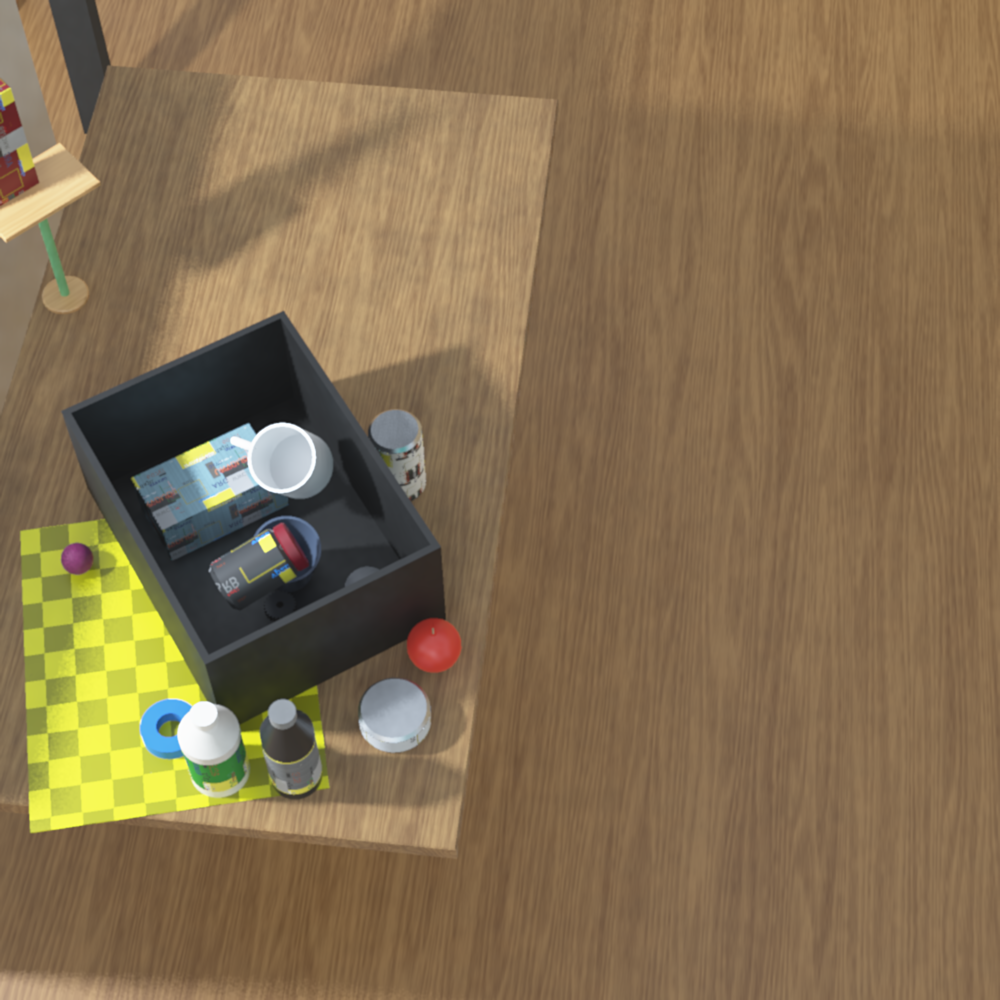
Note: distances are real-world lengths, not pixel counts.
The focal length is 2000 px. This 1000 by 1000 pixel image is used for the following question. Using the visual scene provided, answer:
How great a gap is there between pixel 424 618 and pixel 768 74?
175.1cm

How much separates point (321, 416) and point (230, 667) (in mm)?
406

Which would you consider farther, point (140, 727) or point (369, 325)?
point (369, 325)

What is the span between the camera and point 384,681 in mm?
2351

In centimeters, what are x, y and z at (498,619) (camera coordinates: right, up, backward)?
(-0.2, -18.7, -312.3)

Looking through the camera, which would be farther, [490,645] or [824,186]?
[824,186]

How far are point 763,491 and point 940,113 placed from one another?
0.92 meters

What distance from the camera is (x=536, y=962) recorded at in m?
2.82

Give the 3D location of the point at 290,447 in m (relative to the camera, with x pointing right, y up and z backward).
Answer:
(-0.258, 0.065, -2.453)

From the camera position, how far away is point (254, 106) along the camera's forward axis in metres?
2.90

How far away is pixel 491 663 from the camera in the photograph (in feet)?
10.11

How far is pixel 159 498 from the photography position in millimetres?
2448

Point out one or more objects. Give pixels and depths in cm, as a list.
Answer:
- bottle (291, 751): 220.8 cm

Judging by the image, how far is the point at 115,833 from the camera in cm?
293.5

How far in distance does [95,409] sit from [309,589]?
33.9 cm

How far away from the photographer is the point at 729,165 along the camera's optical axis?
142.89 inches

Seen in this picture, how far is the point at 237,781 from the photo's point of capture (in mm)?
2296

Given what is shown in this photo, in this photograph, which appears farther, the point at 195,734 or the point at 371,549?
the point at 371,549
